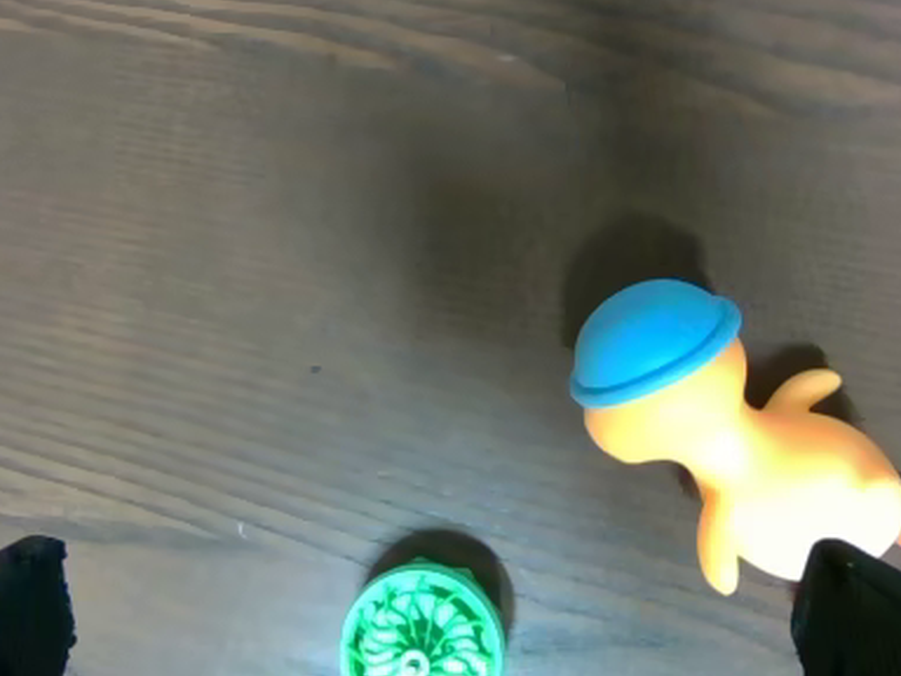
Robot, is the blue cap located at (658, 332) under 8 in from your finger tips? yes
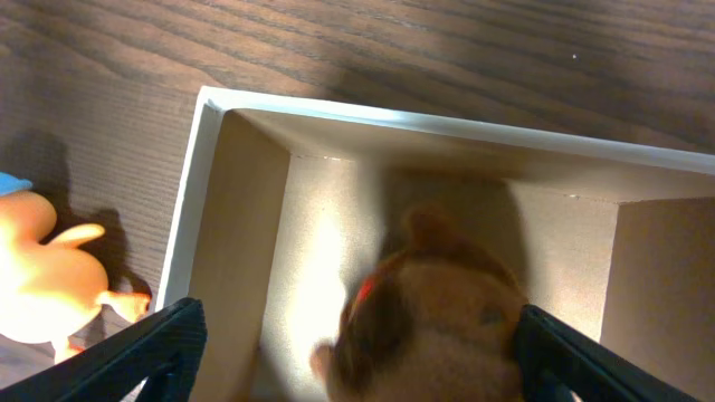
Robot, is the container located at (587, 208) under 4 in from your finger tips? no
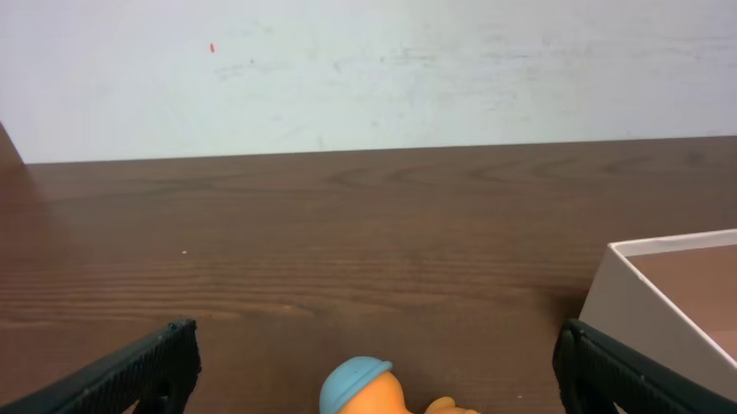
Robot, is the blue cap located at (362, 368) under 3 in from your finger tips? no
